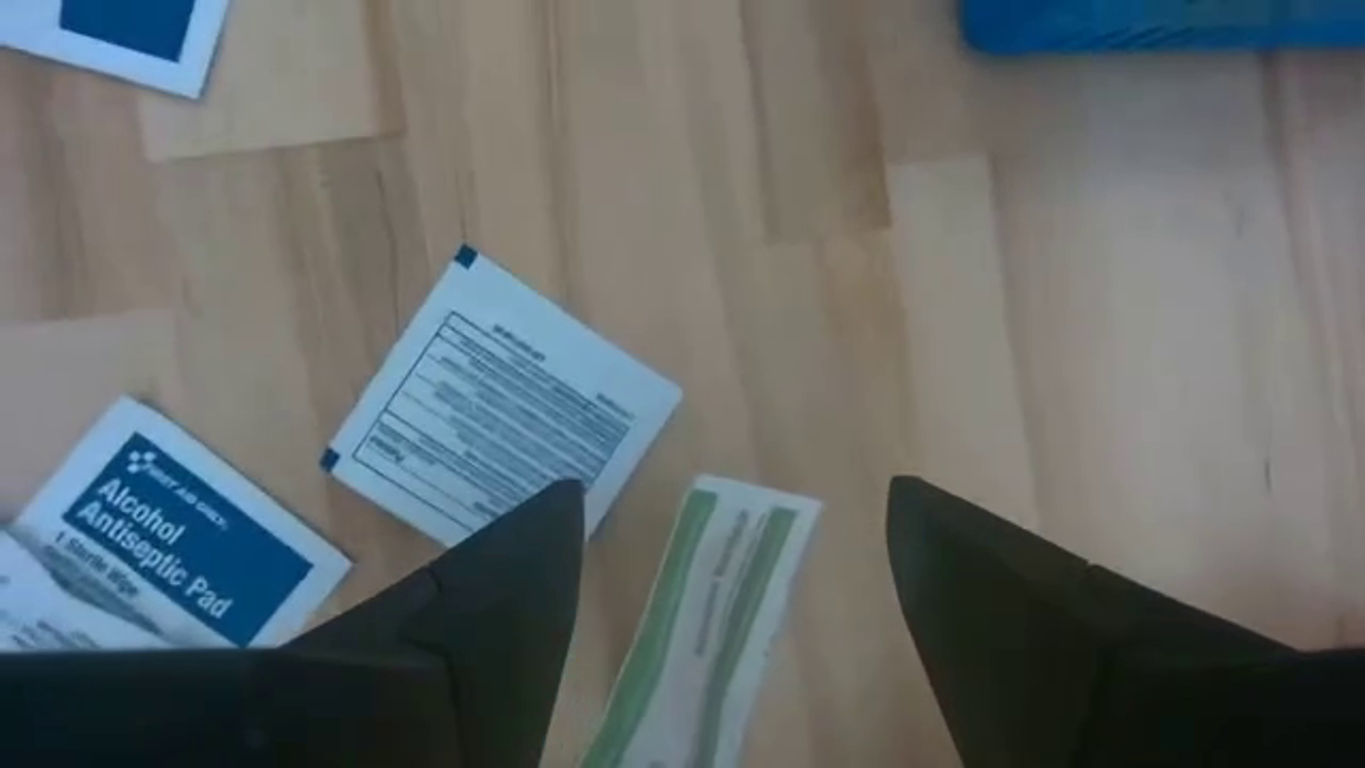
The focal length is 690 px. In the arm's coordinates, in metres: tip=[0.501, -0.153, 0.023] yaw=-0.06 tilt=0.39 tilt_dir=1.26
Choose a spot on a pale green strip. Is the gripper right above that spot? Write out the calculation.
Pale green strip: pixel (704, 619)
Spot straight below the gripper: (715, 483)
Error right in the picture ≈ -0.001 m
Error up in the picture ≈ -0.027 m
Picture right, in the arm's axes = (cos(yaw), sin(yaw)) = (cos(-0.06), sin(-0.06)) = (0.998, -0.060)
Picture up, in the arm's axes = (-sin(yaw), cos(yaw)) = (0.060, 0.998)
Move = error right · picture right + error up · picture up = -0.001 · (0.998, -0.060) + (-0.027) · (0.060, 0.998) = (-0.003, -0.027) m
Target = tip + move = (0.501, -0.153) + (-0.003, -0.027) = (0.498, -0.180) m
Length of the move = √((-0.003)² + (-0.027)²) = 0.027 m
Lined up (within 0.02 m)? 0.027 ≥ 0.02, so no
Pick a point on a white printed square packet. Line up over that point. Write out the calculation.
White printed square packet: pixel (506, 427)
Spot straight below the gripper: (715, 483)
Error right in the picture ≈ -0.041 m
Error up in the picture ≈ 0.012 m
Picture right, in the arm's axes = (cos(yaw), sin(yaw)) = (cos(-0.06), sin(-0.06)) = (0.998, -0.060)
Picture up, in the arm's axes = (-sin(yaw), cos(yaw)) = (0.060, 0.998)
Move = error right · picture right + error up · picture up = -0.041 · (0.998, -0.060) + 0.012 · (0.060, 0.998) = (-0.040, 0.014) m
Target = tip + move = (0.501, -0.153) + (-0.040, 0.014) = (0.461, -0.139) m
Length of the move = √((-0.040)² + 0.014²) = 0.042 m
Lined up before moving (within 0.02 m)? 0.042 ≥ 0.02, so no
